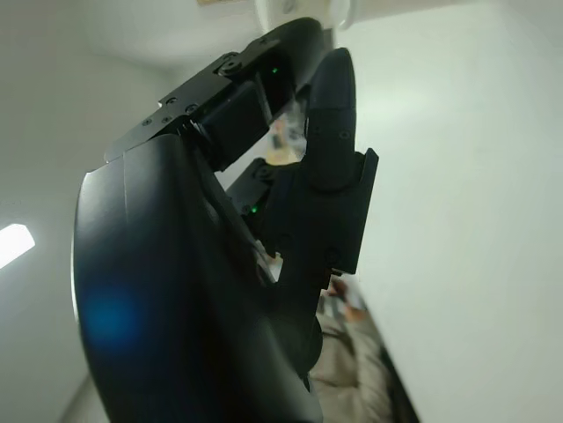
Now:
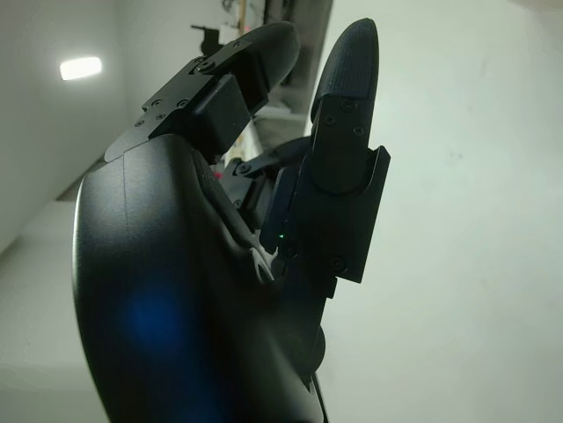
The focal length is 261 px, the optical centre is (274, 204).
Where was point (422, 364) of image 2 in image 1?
[510, 379]
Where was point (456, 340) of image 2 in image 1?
[534, 347]
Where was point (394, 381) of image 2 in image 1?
[490, 402]
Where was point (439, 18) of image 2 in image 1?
[413, 25]
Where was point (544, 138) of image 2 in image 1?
[543, 112]
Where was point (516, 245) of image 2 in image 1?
[556, 230]
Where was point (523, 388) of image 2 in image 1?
out of view
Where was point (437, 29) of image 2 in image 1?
[415, 35]
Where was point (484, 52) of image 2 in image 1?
[459, 44]
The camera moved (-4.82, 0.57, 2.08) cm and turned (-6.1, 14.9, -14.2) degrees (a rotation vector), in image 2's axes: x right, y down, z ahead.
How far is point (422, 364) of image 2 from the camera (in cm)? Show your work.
In image 1: (510, 379)
Lens distortion: too large to triangulate
Depth by eye: about 27.1 cm
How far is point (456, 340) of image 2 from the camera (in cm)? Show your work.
In image 1: (534, 347)
Lens distortion: too large to triangulate
Depth by eye: about 23.3 cm
